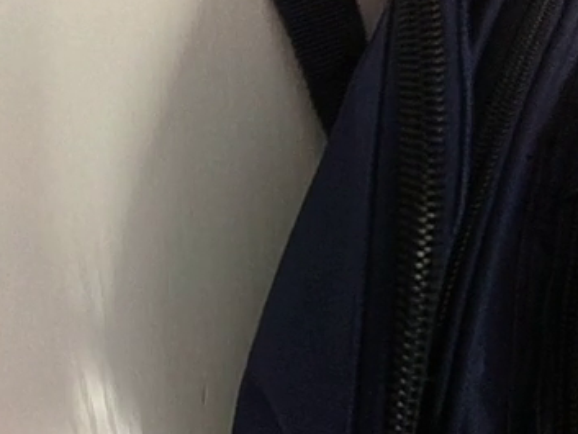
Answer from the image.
- Euclidean the surface at (56, 228)–the surface at (179, 406) (inches): 2
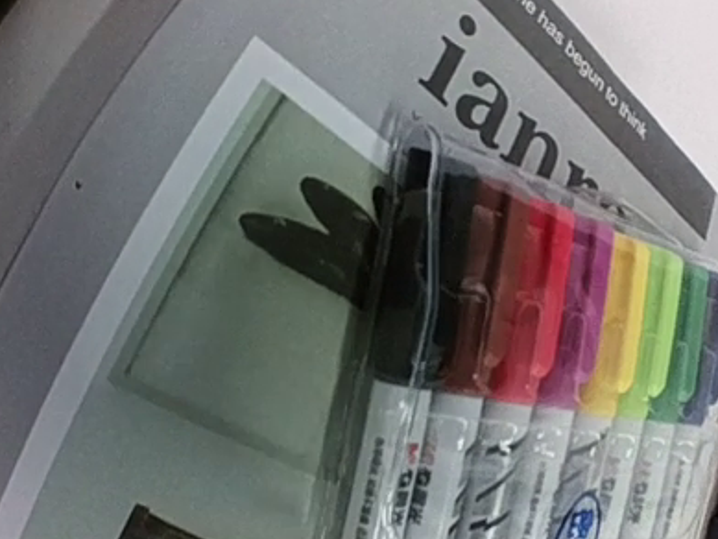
- Euclidean the surface at (632, 336)–the surface at (227, 370) (inches): 3
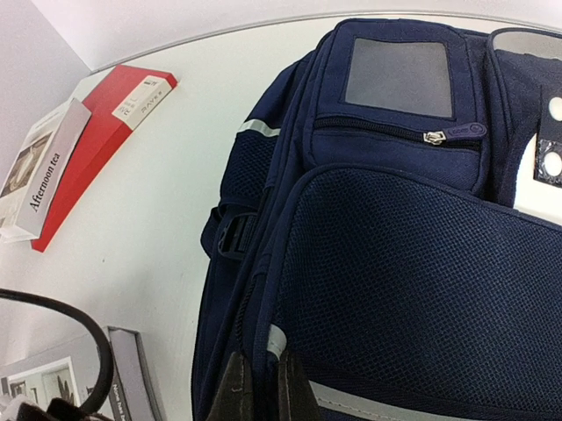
- Euclidean the surface at (497, 197)–the surface at (20, 310) (inches): 21
